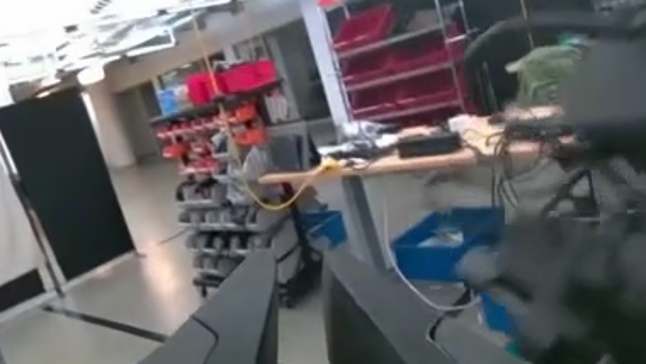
What's the range from the camera to the spot at pixel (x=245, y=106)?
Answer: 2.98 metres
closer one? the spot at pixel (x=114, y=167) / the spot at pixel (x=218, y=358)
Answer: the spot at pixel (x=218, y=358)
Which is closer to the camera if you compare the spot at pixel (x=400, y=300) and the spot at pixel (x=388, y=227)?
Answer: the spot at pixel (x=400, y=300)
Tell me which of the spot at pixel (x=119, y=150) and the spot at pixel (x=284, y=349) sits nearer to the lens.
Answer: the spot at pixel (x=284, y=349)
